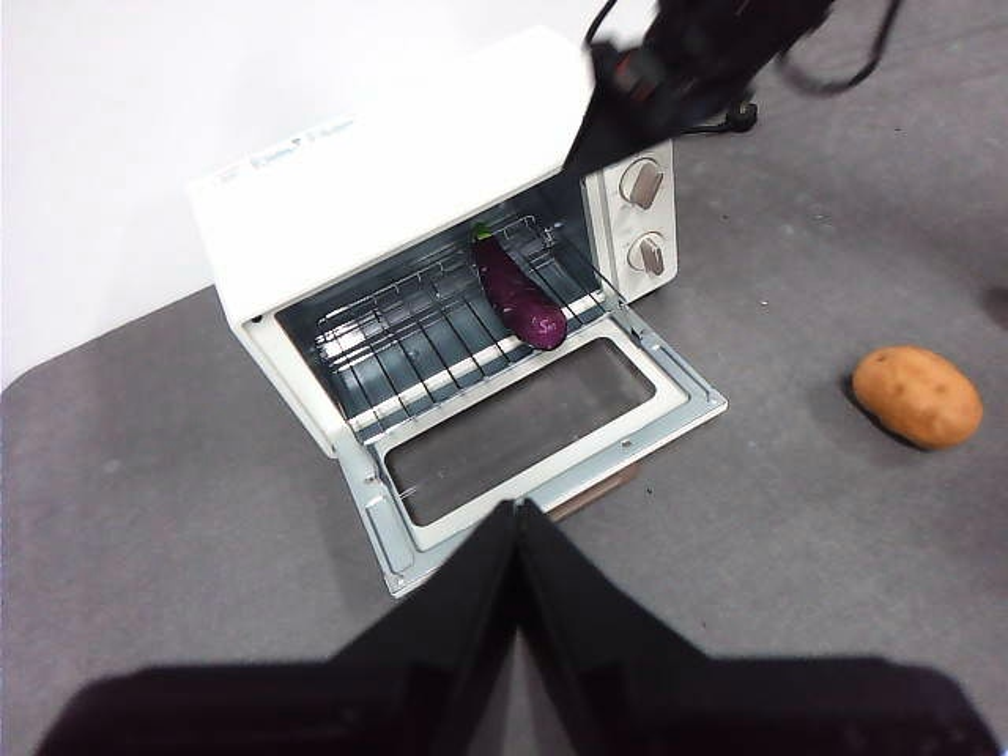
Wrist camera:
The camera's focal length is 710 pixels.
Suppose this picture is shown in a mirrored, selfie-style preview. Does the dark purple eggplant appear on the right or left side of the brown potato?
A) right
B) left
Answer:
A
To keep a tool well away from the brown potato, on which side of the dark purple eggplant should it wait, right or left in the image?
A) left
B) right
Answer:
A
